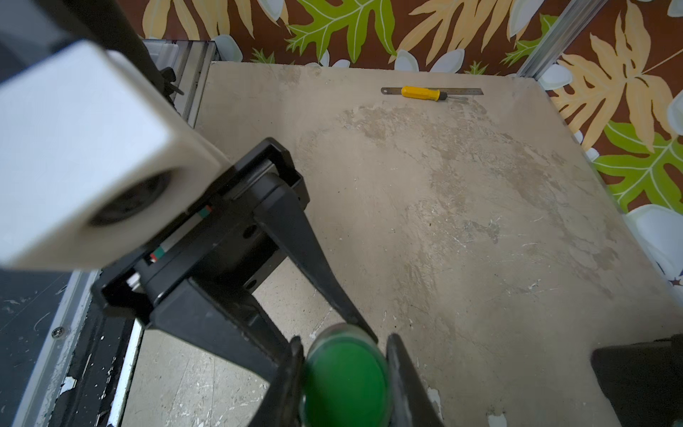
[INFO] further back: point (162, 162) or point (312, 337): Point (312, 337).
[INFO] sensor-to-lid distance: 7.7cm.
